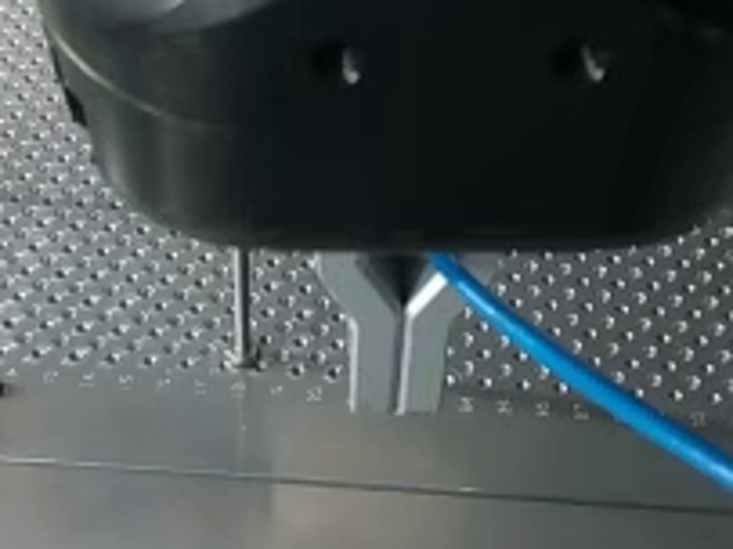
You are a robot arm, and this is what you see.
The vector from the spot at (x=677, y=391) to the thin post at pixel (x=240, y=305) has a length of twenty-four centimetres.
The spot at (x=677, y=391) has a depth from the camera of fifty-nine centimetres.
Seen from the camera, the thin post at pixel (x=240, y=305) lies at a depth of fifty-six centimetres.
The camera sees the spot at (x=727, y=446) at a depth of fifty-seven centimetres.
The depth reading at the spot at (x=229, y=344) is fifty-nine centimetres.
